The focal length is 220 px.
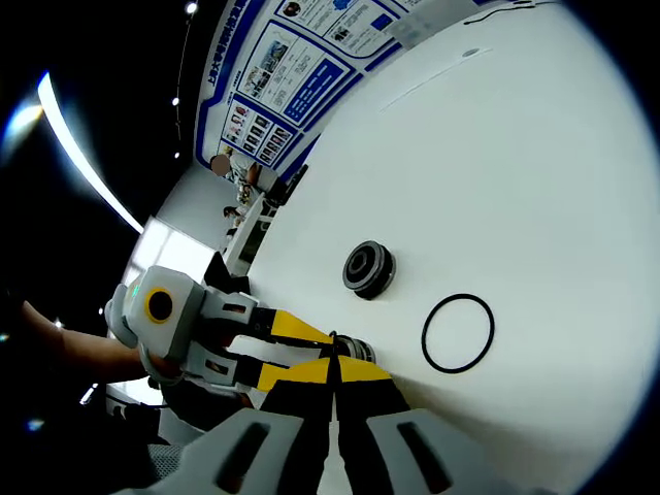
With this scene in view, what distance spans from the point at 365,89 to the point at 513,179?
0.876 m

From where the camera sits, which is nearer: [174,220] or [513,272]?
[513,272]

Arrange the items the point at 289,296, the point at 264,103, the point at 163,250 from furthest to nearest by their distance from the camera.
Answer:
the point at 163,250
the point at 264,103
the point at 289,296

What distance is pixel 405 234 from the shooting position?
0.168m

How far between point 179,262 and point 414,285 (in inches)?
190.12

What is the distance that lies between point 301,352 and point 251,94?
308.9 cm

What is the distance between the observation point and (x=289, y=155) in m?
3.187

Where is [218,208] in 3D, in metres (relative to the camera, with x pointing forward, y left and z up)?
(4.190, 2.524, 0.986)

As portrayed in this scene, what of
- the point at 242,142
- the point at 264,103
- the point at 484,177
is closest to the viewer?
the point at 484,177

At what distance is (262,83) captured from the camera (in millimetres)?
1931

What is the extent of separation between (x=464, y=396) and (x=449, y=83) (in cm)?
37.3

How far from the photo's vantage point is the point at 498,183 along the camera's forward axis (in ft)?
0.366

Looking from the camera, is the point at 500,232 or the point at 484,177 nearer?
the point at 500,232

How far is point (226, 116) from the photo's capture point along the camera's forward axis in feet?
8.424

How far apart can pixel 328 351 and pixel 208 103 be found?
12.363 ft

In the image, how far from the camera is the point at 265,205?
2.174 m

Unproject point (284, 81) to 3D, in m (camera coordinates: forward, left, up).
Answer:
(1.887, 0.580, 1.988)

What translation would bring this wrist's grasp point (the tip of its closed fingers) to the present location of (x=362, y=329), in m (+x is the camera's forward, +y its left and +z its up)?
(0.031, -0.017, 0.005)

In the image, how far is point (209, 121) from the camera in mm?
2716

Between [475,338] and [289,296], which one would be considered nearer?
[475,338]

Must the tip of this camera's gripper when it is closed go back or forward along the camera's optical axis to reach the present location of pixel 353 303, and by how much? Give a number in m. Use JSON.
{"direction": "forward", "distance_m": 0.055}

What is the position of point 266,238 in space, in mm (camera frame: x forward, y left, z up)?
(619, 199, 45)

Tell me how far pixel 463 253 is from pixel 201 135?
14.899 feet

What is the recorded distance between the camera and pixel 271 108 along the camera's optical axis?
2332 mm

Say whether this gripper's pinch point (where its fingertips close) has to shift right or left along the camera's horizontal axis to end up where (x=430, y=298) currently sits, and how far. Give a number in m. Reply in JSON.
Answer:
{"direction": "right", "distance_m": 0.055}

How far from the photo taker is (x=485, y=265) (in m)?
0.102

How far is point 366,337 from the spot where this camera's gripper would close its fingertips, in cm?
3.1
